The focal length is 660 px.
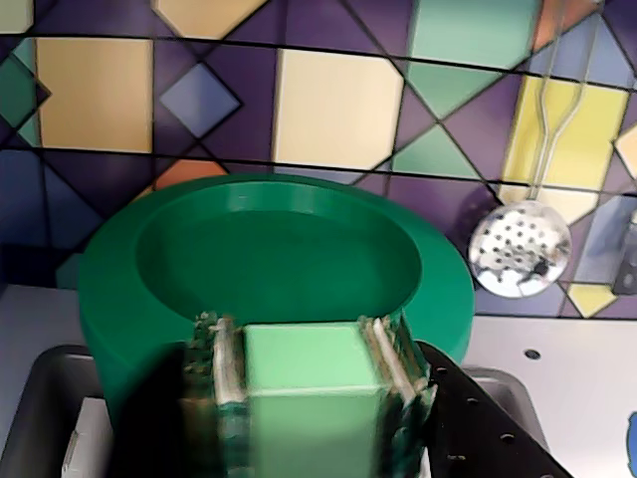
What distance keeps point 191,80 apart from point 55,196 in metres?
0.093

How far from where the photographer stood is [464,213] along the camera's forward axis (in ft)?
1.122

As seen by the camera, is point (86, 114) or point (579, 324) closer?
point (86, 114)

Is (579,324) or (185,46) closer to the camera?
(185,46)

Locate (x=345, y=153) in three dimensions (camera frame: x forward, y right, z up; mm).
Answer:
(319, 2, 40)

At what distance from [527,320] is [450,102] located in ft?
0.473

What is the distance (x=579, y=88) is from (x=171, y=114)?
0.197 meters

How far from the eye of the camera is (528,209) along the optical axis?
32.7 cm

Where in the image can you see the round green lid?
(279, 248)

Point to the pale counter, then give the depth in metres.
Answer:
(558, 367), 0.344 metres

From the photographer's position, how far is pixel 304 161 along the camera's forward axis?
0.319 meters

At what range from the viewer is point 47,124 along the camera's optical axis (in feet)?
0.980

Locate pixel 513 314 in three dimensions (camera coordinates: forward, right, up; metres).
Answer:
(0.378, 0.100, -0.045)

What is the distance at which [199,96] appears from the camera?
29.8cm

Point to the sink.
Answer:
[40,397]

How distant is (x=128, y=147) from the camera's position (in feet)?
1.008

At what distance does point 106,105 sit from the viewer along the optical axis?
296 mm

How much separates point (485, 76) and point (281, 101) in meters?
0.097

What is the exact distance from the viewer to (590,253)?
0.361 metres

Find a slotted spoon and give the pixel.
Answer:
[520, 248]
